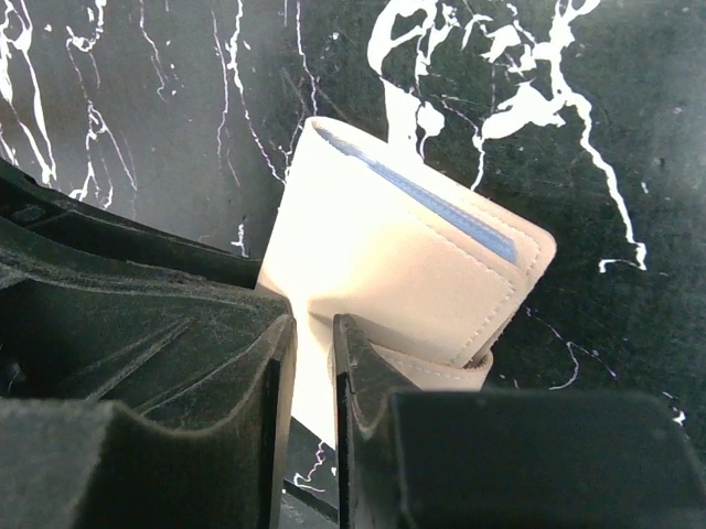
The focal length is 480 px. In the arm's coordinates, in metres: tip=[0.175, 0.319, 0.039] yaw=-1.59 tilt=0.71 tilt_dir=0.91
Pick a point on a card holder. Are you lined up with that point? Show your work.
Card holder: pixel (399, 252)
Where the gripper would land if lowered vertically: (324, 316)
Offset right in the picture: about 0.022 m
Offset up in the picture: about 0.024 m
Picture right, in the arm's axes = (cos(yaw), sin(yaw)) = (cos(-1.59), sin(-1.59)) = (-0.019, -1.000)
Picture up, in the arm's axes = (-sin(yaw), cos(yaw)) = (1.000, -0.019)
Move = offset right * picture right + offset up * picture up = 0.022 * (-0.019, -1.000) + 0.024 * (1.000, -0.019) = (0.024, -0.022) m
Goal = tip + move = (0.175, 0.319) + (0.024, -0.022) = (0.199, 0.297) m
Length of the move = sqrt(0.024^2 + (-0.022)^2) = 0.033 m
Lined up (within 0.02 m)? 0.033 >= 0.02, so no
